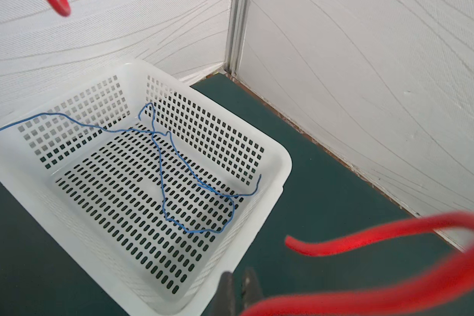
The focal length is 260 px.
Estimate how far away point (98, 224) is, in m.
0.370
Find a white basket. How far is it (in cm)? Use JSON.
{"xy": [82, 175], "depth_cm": 41.4}
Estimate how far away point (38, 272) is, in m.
0.328
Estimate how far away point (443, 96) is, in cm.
39.9
